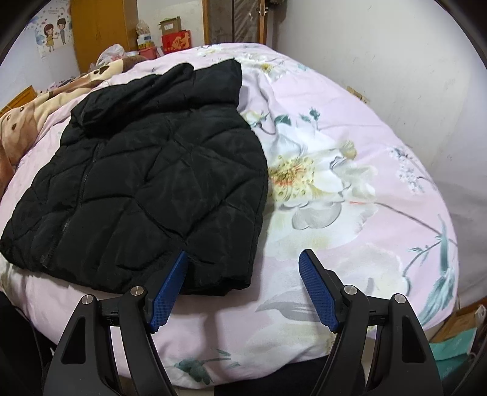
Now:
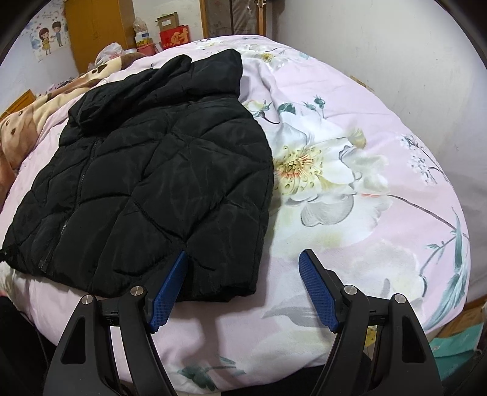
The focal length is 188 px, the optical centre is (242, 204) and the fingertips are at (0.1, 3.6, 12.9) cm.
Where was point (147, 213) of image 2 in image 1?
[149, 214]
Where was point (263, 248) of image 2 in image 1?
[257, 248]
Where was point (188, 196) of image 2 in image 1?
[189, 198]
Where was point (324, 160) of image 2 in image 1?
[316, 170]
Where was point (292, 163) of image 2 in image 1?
[286, 172]
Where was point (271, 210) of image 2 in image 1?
[265, 215]
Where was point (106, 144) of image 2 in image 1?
[109, 146]
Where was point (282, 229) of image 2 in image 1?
[274, 231]
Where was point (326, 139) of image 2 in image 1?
[318, 150]
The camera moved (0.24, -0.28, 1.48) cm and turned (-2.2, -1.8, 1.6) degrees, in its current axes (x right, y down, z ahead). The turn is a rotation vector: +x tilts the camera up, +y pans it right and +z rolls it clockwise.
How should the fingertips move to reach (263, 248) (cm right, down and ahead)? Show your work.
Same point in image 1: (257, 248)
Lens distortion: small
Without the rotation = (257, 248) rotated by (2.2, 1.8, -1.6) degrees = (264, 240)
Disparity in y = 240 - 248 = -8 px, too small to triangulate
Estimated depth ≈ 13.6 cm
Right of the camera = (x - centre x) · depth / focal length = (263 - 242) · 13.6 / 188 = 1.5 cm
Down from the camera = (y - centre y) · depth / focal length = (248 - 204) · 13.6 / 188 = 3.2 cm
Offset = (right, down, depth) - fingertips = (1.5, 3.2, 13.6) - (0.1, 3.6, 12.9) = (1.4, -0.4, 0.7) cm
Would closing now pinch that exact spot? maybe
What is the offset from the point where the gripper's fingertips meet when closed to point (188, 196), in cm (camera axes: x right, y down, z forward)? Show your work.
Same point in image 1: (189, 198)
Lens distortion: small
Without the rotation = (189, 198) rotated by (2.2, 1.8, -1.6) degrees = (195, 192)
Disparity in x = 195 - 188 = 7 px, too small to triangulate
Estimated depth ≈ 14.5 cm
Right of the camera = (x - centre x) · depth / focal length = (188 - 242) · 14.5 / 188 = -4.2 cm
Down from the camera = (y - centre y) · depth / focal length = (196 - 204) · 14.5 / 188 = -0.6 cm
Offset = (right, down, depth) - fingertips = (-4.2, -0.6, 14.5) - (0.1, 3.6, 12.9) = (-4.3, -4.2, 1.6) cm
Would closing now pinch that exact spot? no
